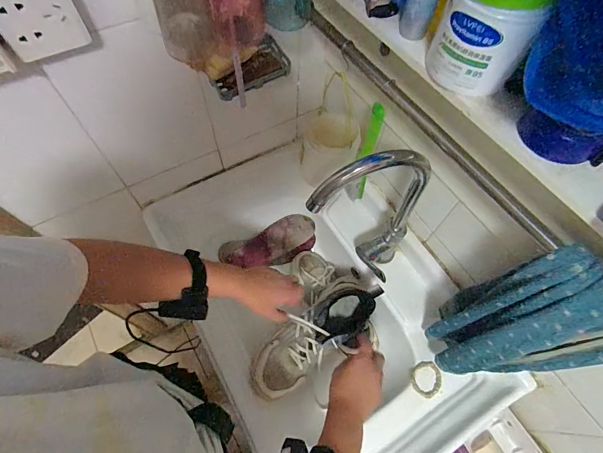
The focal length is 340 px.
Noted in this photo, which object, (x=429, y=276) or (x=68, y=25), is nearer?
(x=68, y=25)

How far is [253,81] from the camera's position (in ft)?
1.786

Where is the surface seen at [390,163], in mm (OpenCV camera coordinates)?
(110, -79, 424)

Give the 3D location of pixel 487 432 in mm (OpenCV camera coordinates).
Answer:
(390, 434, 720)

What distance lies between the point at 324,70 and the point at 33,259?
600 millimetres

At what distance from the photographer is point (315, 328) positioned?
1.949 feet

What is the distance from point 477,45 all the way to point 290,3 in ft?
0.900

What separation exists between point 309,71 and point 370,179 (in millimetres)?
262

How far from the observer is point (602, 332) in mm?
342

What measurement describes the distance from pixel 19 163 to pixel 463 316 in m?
0.708

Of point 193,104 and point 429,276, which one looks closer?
point 193,104

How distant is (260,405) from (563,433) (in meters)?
0.530

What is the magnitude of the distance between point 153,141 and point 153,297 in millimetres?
336

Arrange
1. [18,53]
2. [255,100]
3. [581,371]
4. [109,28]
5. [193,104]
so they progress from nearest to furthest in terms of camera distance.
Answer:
1. [18,53]
2. [109,28]
3. [581,371]
4. [193,104]
5. [255,100]

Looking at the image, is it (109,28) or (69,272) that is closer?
(69,272)

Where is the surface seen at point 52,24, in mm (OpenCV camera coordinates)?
(-285, -231, 392)

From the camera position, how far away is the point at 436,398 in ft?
2.045

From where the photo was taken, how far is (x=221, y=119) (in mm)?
671

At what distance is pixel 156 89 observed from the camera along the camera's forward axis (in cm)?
56.5

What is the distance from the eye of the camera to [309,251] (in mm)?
832

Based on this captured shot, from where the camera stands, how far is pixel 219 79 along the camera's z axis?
52.5 centimetres

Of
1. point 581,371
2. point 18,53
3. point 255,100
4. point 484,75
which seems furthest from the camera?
point 255,100

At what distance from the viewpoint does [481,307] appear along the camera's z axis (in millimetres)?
484
